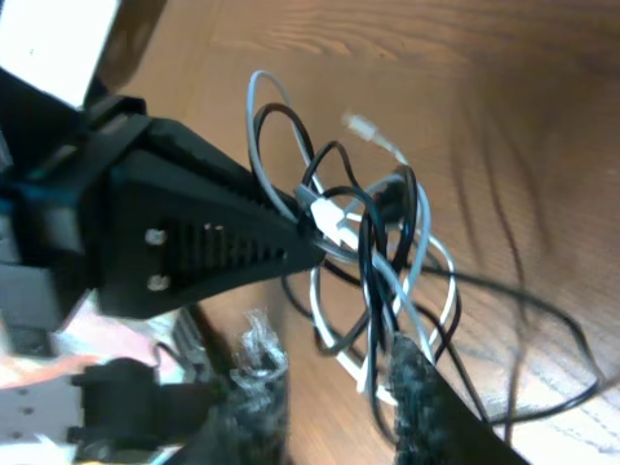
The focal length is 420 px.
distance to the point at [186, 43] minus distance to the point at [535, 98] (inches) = 24
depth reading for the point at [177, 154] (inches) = 6
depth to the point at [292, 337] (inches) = 17
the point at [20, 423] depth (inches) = 14
